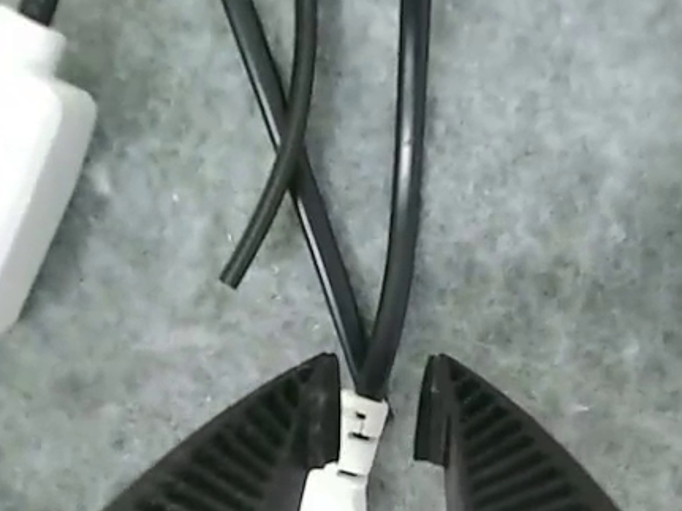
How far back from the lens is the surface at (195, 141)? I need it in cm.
Around 14.6 cm.

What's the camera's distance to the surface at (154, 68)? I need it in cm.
Around 14.4 cm.

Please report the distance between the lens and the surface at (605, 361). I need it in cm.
Around 14.0 cm.

